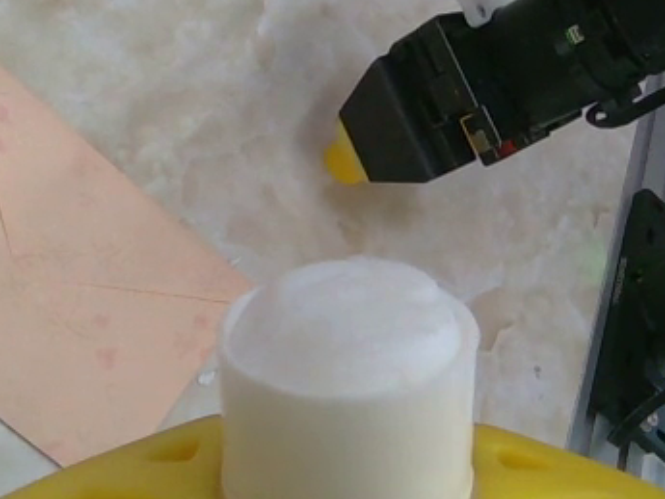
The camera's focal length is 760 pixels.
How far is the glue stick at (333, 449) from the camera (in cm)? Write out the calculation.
Actual size ≈ 2.1 cm
Opposite edges: (224, 449), (471, 449)
Size in the image = 471 - 224 = 247 px
Distance from the camera = focal length · actual size / size in the image = 760 · 2.1 / 247 = 6.5 cm
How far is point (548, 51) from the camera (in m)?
0.311
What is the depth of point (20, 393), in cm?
27.7
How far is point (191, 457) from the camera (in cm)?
8.1
